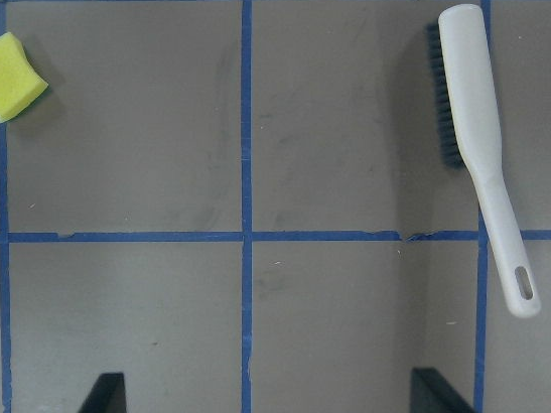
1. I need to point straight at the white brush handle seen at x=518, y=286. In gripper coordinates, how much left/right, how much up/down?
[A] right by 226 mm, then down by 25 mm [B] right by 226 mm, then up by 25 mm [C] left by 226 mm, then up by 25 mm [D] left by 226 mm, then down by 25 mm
[A]
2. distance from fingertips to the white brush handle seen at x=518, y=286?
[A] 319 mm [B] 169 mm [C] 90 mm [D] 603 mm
[A]
